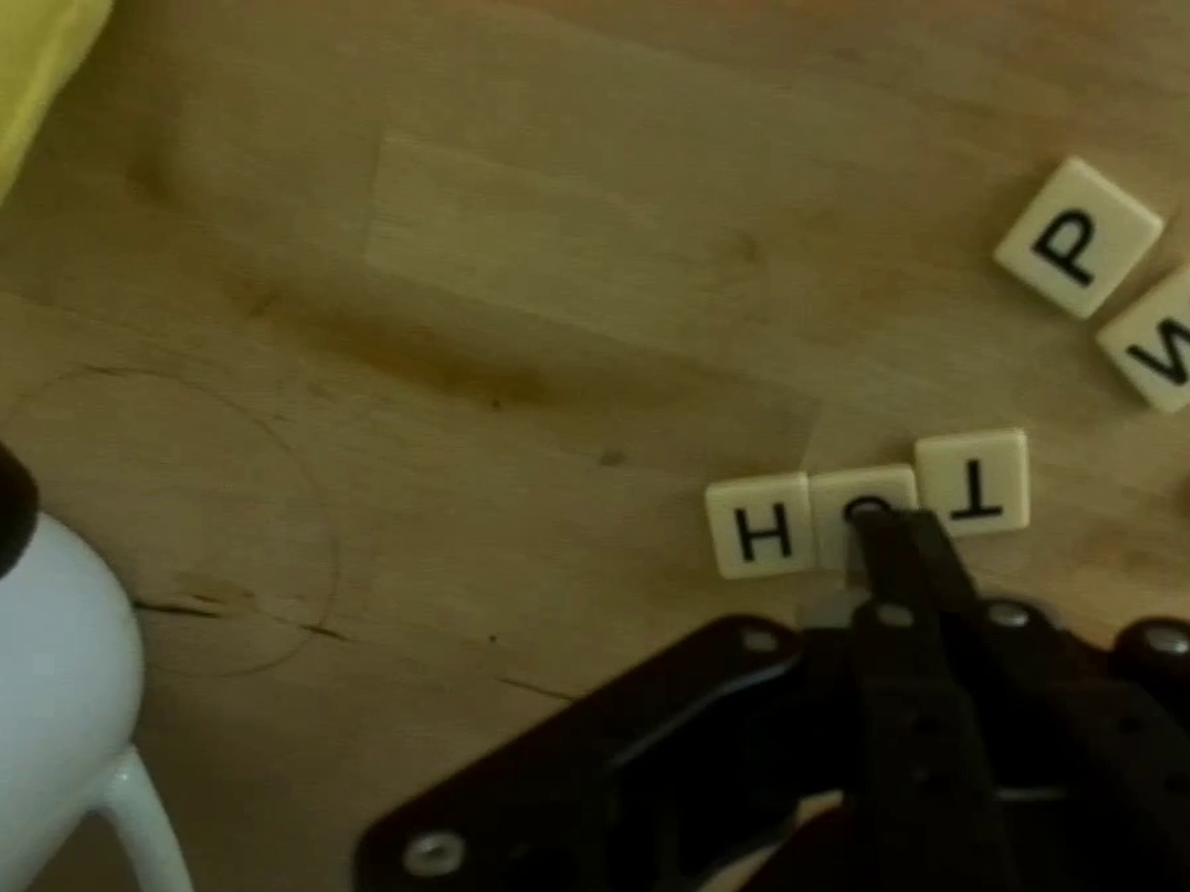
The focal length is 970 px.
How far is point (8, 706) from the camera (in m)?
0.16
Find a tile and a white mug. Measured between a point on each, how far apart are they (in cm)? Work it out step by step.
Tile: pixel (1085, 232), depth ≈ 14.9 cm
White mug: pixel (1, 663), depth ≈ 15.7 cm
Offset in the image plane ≈ 18.6 cm
Depth offset = 15.7 - 14.9 = 0.8 cm
Distance = sqrt(offset in the image plane^2 + depth offset^2) = sqrt(18.6^2 + 0.8^2) = 18.6 cm
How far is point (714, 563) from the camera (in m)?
0.18
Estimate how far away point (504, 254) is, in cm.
16.2
